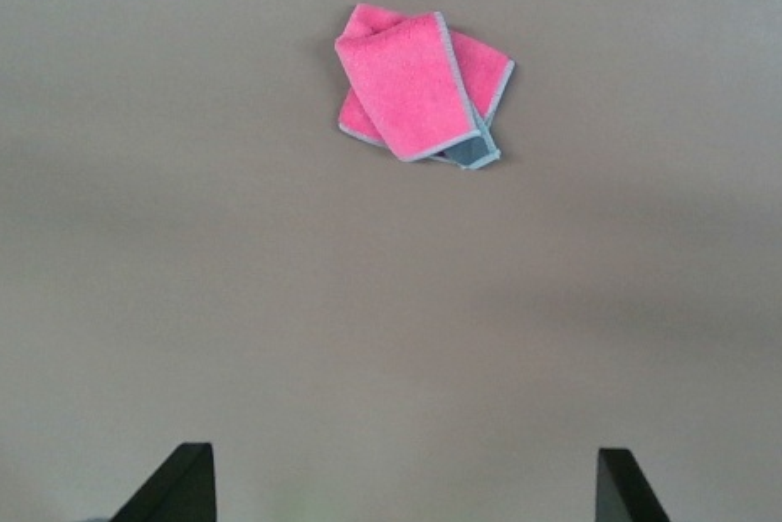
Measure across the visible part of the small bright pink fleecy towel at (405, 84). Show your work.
Real size: about 12.1 cm
Edge pixels: (349, 77), (499, 97)
Size in pixels = sqrt((499 - 349)^2 + (97 - 77)^2) = 151 px
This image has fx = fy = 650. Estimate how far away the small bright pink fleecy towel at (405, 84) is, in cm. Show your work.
Distance from the camera = focal length * real size / size in pixels = 650 * 12.1 / 151 = 52.1 cm
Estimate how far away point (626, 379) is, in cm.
62.2
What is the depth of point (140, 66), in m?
0.53
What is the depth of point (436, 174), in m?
0.56
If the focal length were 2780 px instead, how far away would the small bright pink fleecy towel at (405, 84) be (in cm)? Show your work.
Distance from the camera = focal length * real size / size in pixels = 2780 * 12.1 / 151 = 222.8 cm
